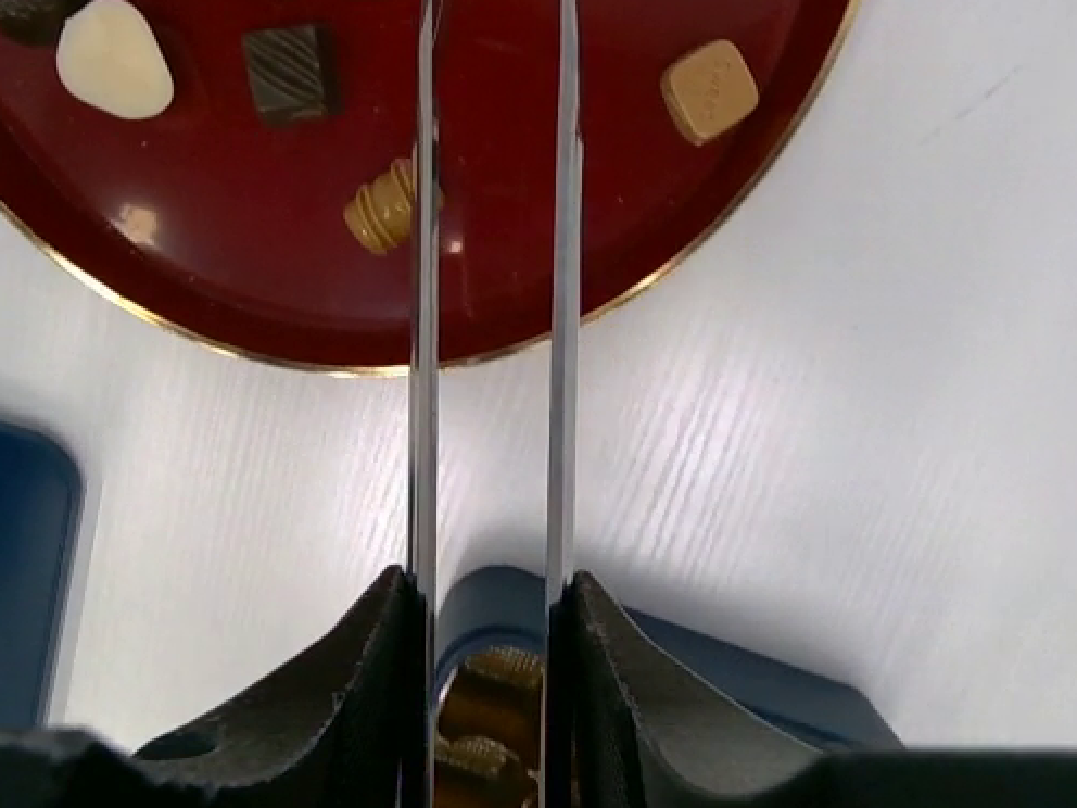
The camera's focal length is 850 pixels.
In which direction, right or left, would the tan square travel across the frame if it were taken away from the middle?
right
If the tan square were pushed to the left in the image, would it end up nearer the photo's centre?
yes
